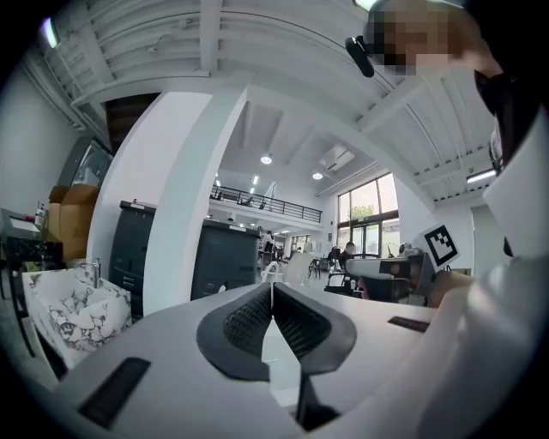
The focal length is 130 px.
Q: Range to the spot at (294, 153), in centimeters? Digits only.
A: 598.0
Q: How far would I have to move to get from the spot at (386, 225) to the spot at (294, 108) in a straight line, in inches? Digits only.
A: 206.2
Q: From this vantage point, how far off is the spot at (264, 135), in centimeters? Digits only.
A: 548.4
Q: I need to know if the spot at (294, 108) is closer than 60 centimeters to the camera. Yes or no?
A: no
